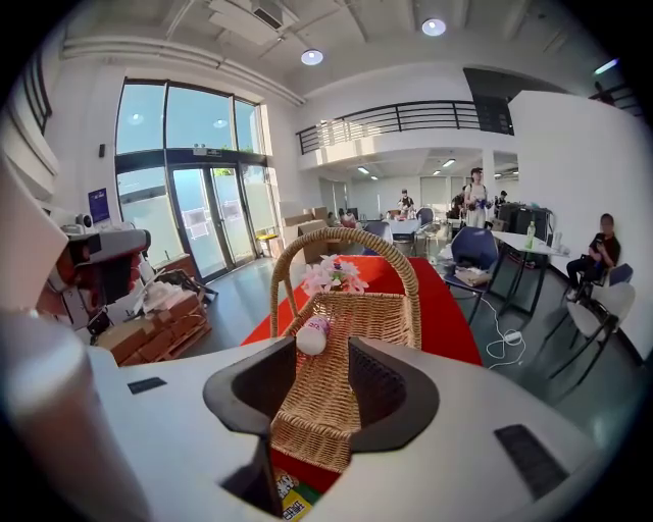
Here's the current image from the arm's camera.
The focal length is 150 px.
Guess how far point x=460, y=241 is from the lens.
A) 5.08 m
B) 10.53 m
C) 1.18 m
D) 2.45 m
C
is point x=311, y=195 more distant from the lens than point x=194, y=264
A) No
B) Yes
B
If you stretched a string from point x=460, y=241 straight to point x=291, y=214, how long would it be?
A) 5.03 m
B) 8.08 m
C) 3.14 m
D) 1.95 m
C
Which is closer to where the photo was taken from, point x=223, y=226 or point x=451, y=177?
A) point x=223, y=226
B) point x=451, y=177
A
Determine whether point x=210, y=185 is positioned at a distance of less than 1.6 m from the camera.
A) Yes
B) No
B
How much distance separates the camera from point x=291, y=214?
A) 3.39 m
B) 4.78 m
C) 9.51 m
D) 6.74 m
A
